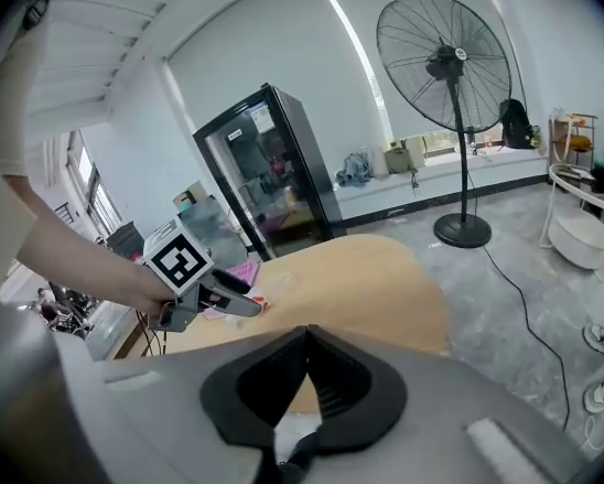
Operator: Checking: how far is the point at column 352, row 262 from my camera right now? Reply in plain English.
Robot: 18.2 inches from the camera.
Operator: How long would a straight line from the point at column 201, row 157 to the point at column 352, row 262 be? Reply in plain English.
Robot: 71.0 inches or so.
Operator: Who is nearer to the camera, the point at column 358, row 170 or the point at column 327, row 182? Reply in plain English.
Robot: The point at column 327, row 182 is the nearer one.
Operator: Say the depth of the point at column 201, row 157. Reply in plain English.
Robot: 57.9 inches, roughly.
Operator: So how far away from us is the point at column 380, row 153 in this picture? Reply in plain English.
Robot: Looks like 43.6 inches.
Operator: How far does the camera sit from the point at column 352, row 311? Reply in plain English.
Robot: Looks like 13.3 inches.
